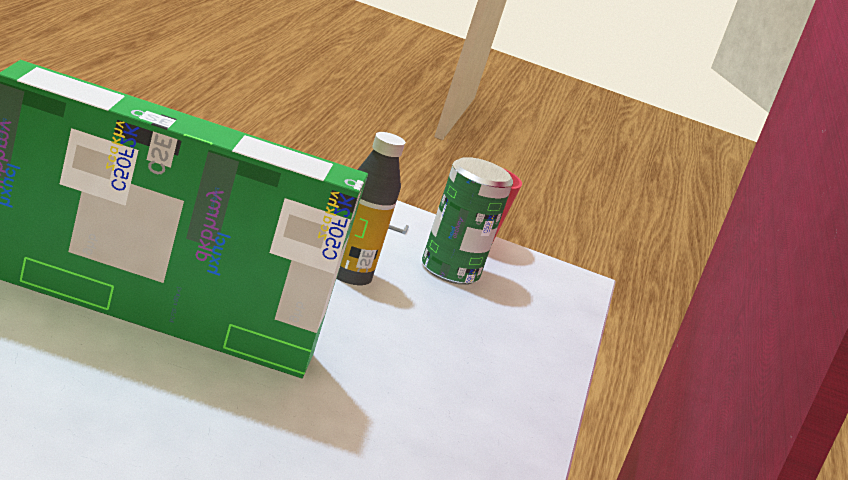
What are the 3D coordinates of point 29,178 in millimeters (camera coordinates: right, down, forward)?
(-330, -51, 1176)

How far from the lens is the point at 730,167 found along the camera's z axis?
5426mm

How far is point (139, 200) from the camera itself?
3.842 ft

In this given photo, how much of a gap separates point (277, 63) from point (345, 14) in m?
0.940

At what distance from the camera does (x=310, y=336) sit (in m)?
1.197

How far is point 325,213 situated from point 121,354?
0.205 meters

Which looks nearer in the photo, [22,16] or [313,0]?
[22,16]

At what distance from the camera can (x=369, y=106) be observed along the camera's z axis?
15.735ft

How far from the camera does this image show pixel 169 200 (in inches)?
45.97

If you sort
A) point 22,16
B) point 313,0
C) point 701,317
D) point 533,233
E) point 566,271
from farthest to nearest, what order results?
point 313,0
point 22,16
point 533,233
point 566,271
point 701,317

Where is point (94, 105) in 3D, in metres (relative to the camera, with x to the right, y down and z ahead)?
(-0.268, -0.109, 1.146)

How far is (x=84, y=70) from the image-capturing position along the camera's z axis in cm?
429.5

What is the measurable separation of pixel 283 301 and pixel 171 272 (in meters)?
0.098

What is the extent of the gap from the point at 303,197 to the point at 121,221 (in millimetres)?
158

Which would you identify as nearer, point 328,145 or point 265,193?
point 265,193

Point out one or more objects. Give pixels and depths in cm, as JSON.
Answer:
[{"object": "can", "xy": [467, 220], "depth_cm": 145.6}]

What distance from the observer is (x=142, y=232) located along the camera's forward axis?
1181 millimetres

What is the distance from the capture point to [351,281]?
1.412 metres
